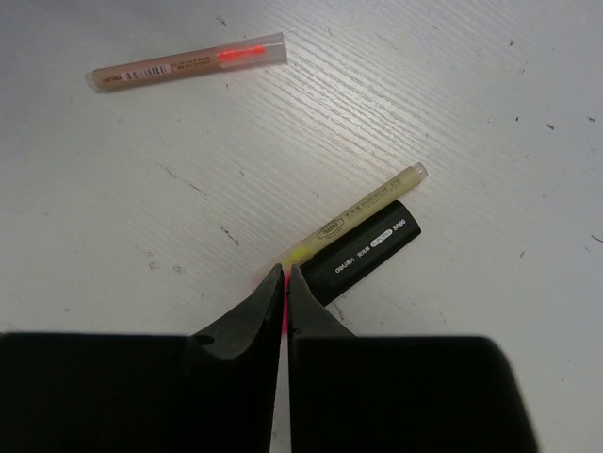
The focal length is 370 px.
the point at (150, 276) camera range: 0.233m
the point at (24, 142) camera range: 0.230m
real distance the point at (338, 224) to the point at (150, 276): 0.124m
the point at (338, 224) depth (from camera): 0.211m
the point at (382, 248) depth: 0.208m
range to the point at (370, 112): 0.212m
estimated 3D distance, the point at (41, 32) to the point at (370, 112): 0.204m
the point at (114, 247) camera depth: 0.233m
